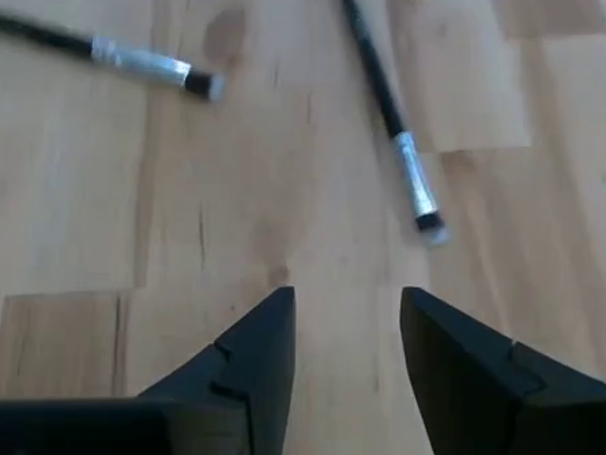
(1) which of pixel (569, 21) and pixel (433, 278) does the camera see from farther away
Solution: pixel (569, 21)
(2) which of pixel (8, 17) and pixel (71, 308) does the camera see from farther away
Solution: pixel (8, 17)
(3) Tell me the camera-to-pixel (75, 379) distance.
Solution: 127 mm
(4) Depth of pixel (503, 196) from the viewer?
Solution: 145 mm
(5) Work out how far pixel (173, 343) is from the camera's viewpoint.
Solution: 130 mm
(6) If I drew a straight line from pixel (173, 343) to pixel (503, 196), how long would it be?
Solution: 115 mm
